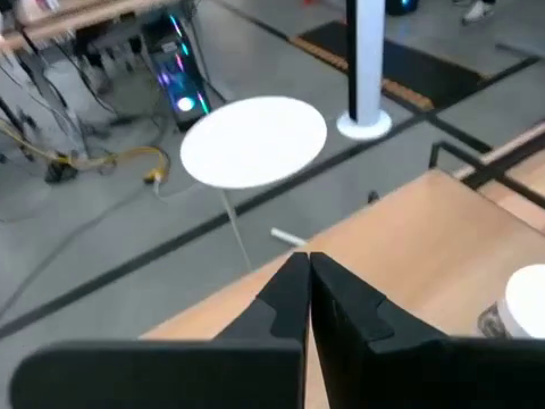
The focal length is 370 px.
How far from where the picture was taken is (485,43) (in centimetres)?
254.1

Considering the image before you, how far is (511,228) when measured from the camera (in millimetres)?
311

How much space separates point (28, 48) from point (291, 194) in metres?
1.585

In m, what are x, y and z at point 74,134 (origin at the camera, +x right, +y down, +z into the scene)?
(-1.309, -0.461, 2.443)

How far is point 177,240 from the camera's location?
171.0 centimetres

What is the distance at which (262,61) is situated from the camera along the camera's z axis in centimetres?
286.5

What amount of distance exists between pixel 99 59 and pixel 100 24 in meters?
0.654

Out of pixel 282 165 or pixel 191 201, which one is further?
pixel 191 201

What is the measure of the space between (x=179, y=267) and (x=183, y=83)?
4.037ft

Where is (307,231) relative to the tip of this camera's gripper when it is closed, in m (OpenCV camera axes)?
(0.140, 0.097, 1.509)

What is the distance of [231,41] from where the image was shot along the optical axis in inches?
127.97

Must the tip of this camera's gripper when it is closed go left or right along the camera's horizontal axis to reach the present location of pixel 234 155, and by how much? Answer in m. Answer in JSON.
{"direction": "left", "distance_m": 0.111}

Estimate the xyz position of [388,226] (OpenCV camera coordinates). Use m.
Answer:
(0.107, 0.020, 0.335)

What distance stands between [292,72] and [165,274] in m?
1.773

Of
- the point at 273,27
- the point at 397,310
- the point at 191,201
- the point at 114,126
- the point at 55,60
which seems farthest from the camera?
the point at 273,27

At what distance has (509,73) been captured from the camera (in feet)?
7.335

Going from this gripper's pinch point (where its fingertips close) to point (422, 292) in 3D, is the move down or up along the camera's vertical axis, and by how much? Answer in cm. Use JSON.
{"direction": "down", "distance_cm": 4.9}

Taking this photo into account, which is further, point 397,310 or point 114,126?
point 114,126

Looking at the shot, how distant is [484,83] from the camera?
2.201 m

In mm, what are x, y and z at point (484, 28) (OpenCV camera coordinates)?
(1576, -1306, 2692)

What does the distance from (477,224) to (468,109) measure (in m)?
2.035

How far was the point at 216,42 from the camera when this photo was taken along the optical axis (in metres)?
3.279

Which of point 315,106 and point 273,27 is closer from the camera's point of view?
point 315,106

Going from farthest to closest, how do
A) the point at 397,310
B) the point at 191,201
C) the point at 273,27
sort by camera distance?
the point at 273,27 > the point at 191,201 > the point at 397,310

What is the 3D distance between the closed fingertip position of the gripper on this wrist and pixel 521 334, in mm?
114

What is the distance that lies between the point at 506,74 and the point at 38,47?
9.065 feet

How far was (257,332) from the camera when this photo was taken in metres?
0.062
